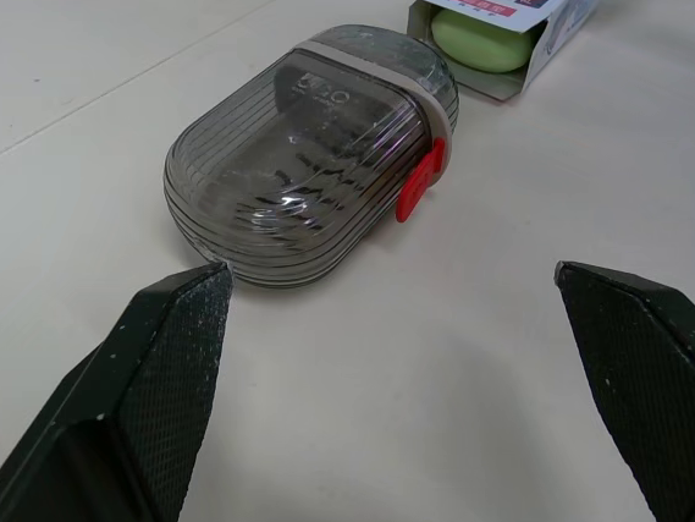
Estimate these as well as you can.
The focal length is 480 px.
Q: How far apart are the green soap bar at pixel column 486, row 38 and the red latch at pixel column 417, row 187 in real space, point to point?
A: ~108mm.
Q: distance from the spot at pixel column 357, row 511 to the spot at pixel column 435, row 443?
A: ~26mm.
Q: Could you estimate how much farther the spot at pixel column 357, row 511 is from the camera than the spot at pixel column 635, row 467?
A: ~40mm.
Q: What is the range offset of the red latch at pixel column 417, row 187 behind the spot at pixel column 641, row 378?
A: ~85mm.
Q: Depth ordering question: the green soap bar at pixel column 486, row 38 in front of the spot at pixel column 435, row 443 relative to the camera?
A: No.
